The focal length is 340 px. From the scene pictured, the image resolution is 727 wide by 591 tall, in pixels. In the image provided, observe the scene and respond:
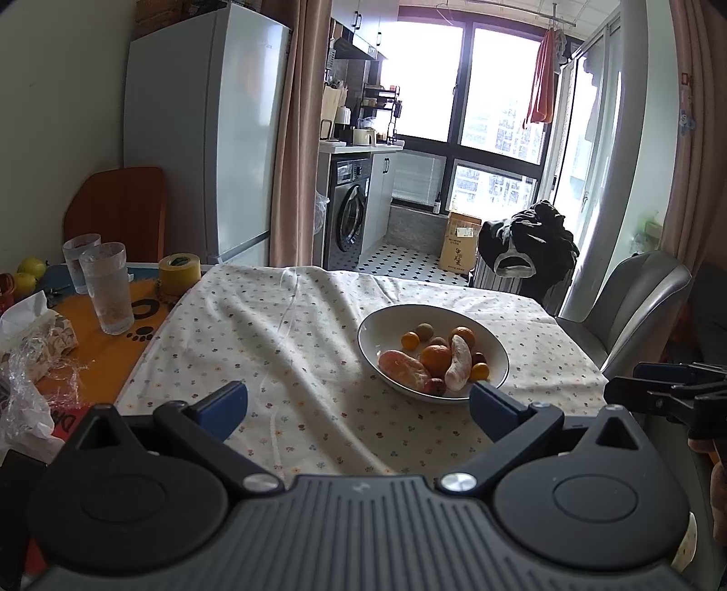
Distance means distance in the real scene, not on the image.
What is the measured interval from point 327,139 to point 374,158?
1.918ft

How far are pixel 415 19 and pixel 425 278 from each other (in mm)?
2302

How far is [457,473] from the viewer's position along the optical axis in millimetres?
62

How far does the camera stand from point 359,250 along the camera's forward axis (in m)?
2.42

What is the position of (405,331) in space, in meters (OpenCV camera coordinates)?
(0.069, 0.042, 0.498)

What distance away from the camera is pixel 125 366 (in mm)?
363

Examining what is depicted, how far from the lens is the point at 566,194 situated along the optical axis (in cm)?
182.6

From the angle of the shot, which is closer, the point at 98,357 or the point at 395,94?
the point at 98,357

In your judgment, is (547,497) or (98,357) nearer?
(547,497)

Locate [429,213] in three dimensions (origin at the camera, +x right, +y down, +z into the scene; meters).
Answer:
(0.613, -0.775, 2.831)

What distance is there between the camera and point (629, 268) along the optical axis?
3.389ft

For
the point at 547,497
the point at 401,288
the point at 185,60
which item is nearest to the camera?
the point at 547,497

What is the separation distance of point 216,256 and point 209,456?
1.10 meters

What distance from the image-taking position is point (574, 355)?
50.7 cm

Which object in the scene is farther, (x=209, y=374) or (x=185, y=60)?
(x=185, y=60)

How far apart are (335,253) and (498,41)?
89.90 inches

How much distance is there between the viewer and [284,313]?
526mm

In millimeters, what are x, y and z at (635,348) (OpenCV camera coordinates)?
(900, 147, 818)

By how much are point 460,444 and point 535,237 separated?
112.8 centimetres

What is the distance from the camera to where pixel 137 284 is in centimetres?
54.9

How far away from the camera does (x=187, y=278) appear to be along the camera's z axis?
539 mm

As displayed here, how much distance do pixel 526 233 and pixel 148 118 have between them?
1526 mm

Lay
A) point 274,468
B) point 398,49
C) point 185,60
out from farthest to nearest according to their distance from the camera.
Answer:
point 398,49, point 185,60, point 274,468
